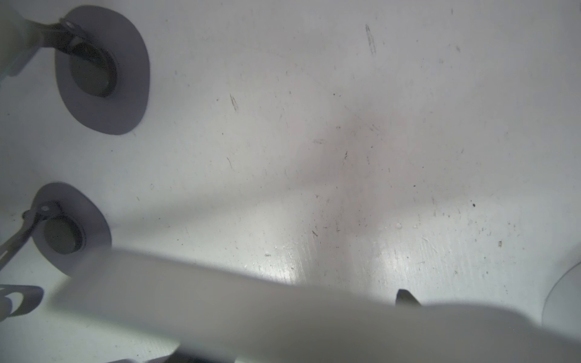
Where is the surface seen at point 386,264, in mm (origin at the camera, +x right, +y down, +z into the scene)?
(55, 50, 146)

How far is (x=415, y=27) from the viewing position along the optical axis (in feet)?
0.400

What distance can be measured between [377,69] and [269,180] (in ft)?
0.324

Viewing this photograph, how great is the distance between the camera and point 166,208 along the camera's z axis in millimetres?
167

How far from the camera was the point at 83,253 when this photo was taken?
18.7cm

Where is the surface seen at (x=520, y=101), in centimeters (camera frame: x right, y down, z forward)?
(12.4, -4.9, 12.0)

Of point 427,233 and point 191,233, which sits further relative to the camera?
point 191,233

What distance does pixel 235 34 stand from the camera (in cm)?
13.7

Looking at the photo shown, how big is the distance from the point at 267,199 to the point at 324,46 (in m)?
0.104

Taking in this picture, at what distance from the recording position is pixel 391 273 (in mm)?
146

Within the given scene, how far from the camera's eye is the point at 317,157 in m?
0.141

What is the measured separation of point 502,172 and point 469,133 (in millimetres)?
31

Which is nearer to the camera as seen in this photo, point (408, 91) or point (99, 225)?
point (408, 91)

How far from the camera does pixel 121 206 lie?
173 mm

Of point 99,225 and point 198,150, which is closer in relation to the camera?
point 198,150

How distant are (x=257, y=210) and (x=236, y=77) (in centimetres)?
9.1

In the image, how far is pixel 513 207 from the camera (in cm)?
12.9
